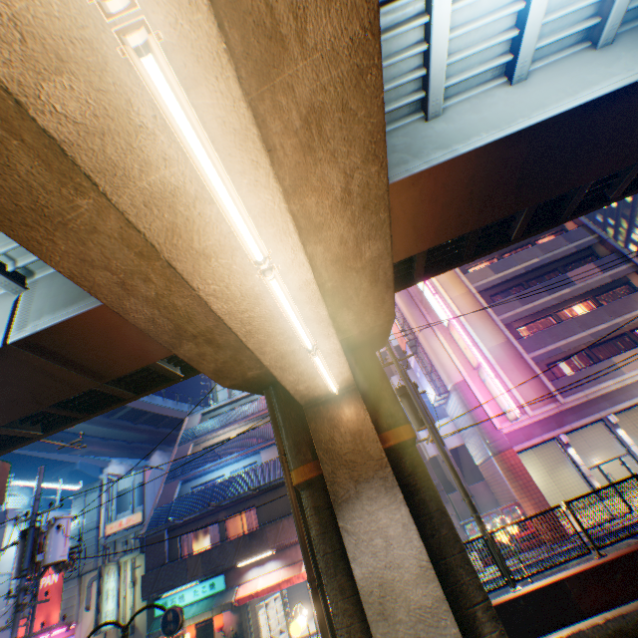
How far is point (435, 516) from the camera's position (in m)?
6.87

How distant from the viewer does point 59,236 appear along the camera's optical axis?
143 inches

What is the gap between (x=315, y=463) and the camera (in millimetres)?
7910

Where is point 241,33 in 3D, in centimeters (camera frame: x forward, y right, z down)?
(278, -67, -248)

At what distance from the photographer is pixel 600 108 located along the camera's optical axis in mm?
5668

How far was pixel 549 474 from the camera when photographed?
23297 mm

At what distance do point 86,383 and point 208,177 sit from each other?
21.5ft

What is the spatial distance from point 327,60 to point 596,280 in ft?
88.1

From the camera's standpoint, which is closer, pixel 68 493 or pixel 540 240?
pixel 540 240

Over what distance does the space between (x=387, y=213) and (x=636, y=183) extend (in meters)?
11.7

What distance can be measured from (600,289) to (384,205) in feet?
87.2

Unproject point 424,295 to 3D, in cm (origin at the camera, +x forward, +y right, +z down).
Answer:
(2430, 801, -178)

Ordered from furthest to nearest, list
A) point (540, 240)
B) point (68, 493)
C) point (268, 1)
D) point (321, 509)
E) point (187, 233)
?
point (68, 493), point (540, 240), point (321, 509), point (187, 233), point (268, 1)

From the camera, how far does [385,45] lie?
530 cm

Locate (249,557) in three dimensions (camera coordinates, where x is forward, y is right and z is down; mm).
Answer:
(17688, -3842, 13238)

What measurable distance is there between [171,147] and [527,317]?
26.3 metres

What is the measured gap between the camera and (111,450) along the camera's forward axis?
4453 centimetres

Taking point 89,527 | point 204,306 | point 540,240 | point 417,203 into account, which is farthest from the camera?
point 540,240

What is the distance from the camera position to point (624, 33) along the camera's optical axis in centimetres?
621

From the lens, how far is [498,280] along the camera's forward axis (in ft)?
77.8

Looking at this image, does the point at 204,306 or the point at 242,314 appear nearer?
the point at 242,314

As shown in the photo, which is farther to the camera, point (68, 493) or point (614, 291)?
point (68, 493)

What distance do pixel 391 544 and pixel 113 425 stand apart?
146 ft
